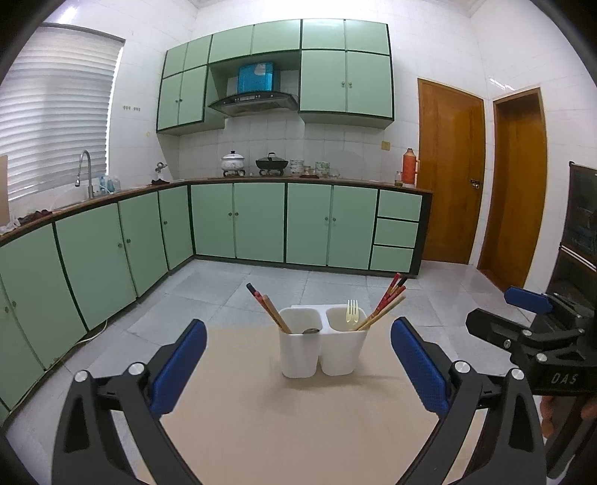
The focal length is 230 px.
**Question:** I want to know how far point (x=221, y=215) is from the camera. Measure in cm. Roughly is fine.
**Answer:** 194 centimetres.

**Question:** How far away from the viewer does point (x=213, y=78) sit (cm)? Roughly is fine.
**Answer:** 167 centimetres.

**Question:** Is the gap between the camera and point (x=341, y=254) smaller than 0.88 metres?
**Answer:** No.

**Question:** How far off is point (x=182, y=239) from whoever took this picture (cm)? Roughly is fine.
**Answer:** 190 centimetres.

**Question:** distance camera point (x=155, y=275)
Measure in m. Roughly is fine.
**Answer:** 1.53 metres.

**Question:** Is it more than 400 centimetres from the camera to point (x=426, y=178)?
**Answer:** No.

